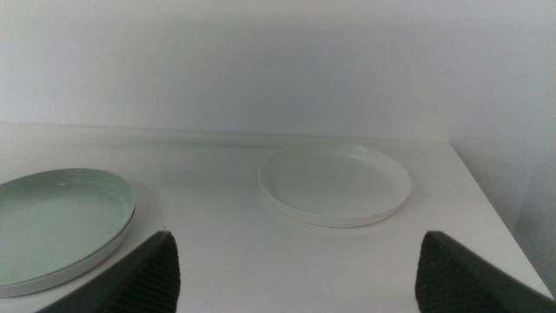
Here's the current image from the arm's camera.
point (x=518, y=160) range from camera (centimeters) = 63.1
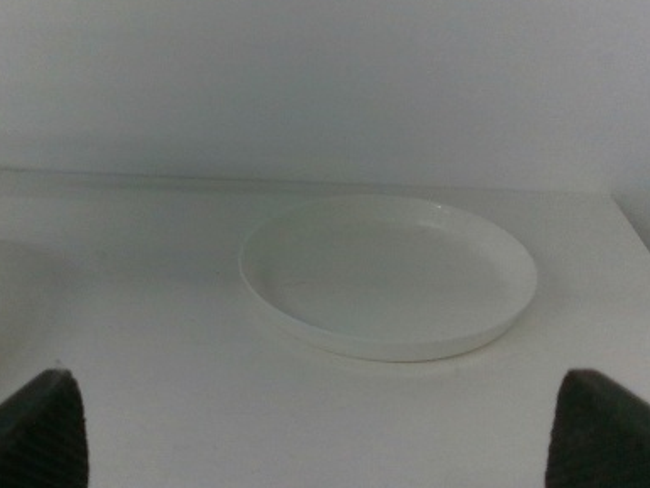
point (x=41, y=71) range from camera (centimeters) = 60.9
